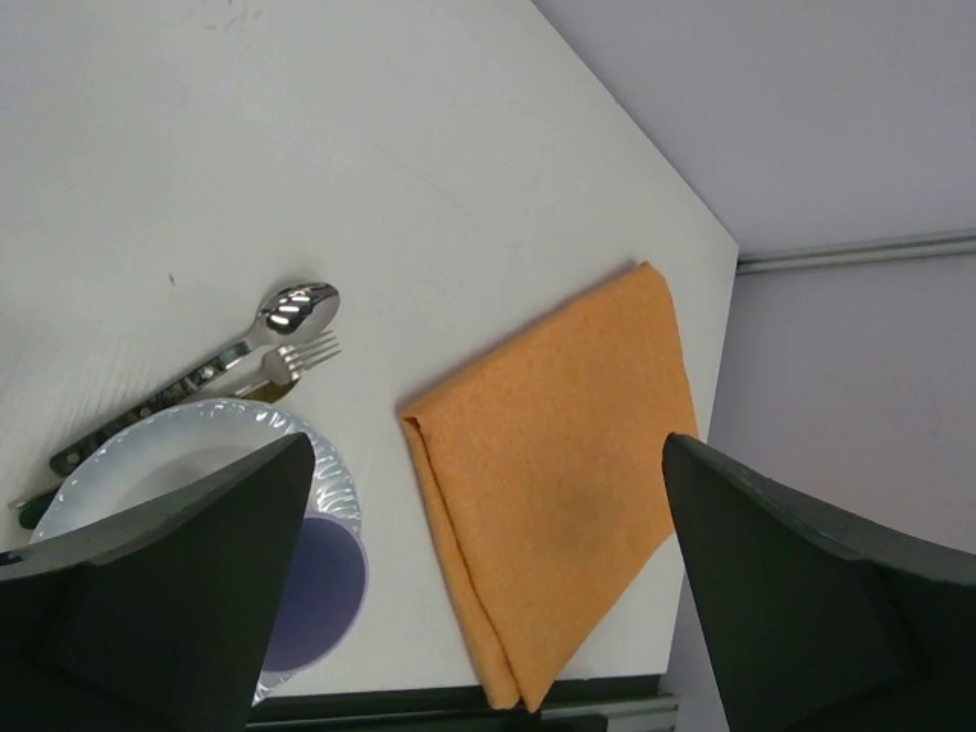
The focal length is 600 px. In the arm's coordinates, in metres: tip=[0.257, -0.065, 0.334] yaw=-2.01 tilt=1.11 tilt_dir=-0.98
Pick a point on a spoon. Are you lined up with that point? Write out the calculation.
Spoon: pixel (296, 313)
Spot straight below the gripper: (111, 405)
Error right in the image ≈ 0.111 m
Error up in the image ≈ 0.062 m
Image right, in the arm's axes = (cos(yaw), sin(yaw)) = (cos(-2.01), sin(-2.01)) = (-0.425, -0.905)
Image up, in the arm's axes = (-sin(yaw), cos(yaw)) = (0.905, -0.425)
Move = error right · image right + error up · image up = 0.111 · (-0.425, -0.905) + 0.062 · (0.905, -0.425) = (0.009, -0.127) m
New position = tip + move = (0.257, -0.065) + (0.009, -0.127) = (0.266, -0.192) m
Length of the move = √(0.009² + (-0.127)²) = 0.127 m
Lined up (within 0.02 m)? 0.127 ≥ 0.02, so no
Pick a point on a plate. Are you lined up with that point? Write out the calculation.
Plate: pixel (174, 449)
Spot straight below the gripper: (111, 405)
Error right in the image ≈ 0.028 m
Error up in the image ≈ -0.028 m
Image right, in the arm's axes = (cos(yaw), sin(yaw)) = (cos(-2.01), sin(-2.01)) = (-0.425, -0.905)
Image up, in the arm's axes = (-sin(yaw), cos(yaw)) = (0.905, -0.425)
Move = error right · image right + error up · image up = 0.028 · (-0.425, -0.905) + (-0.028) · (0.905, -0.425) = (-0.037, -0.013) m
New position = tip + move = (0.257, -0.065) + (-0.037, -0.013) = (0.220, -0.078) m
Length of the move = √((-0.037)² + (-0.013)²) = 0.039 m
Lined up (within 0.02 m)? 0.039 ≥ 0.02, so no
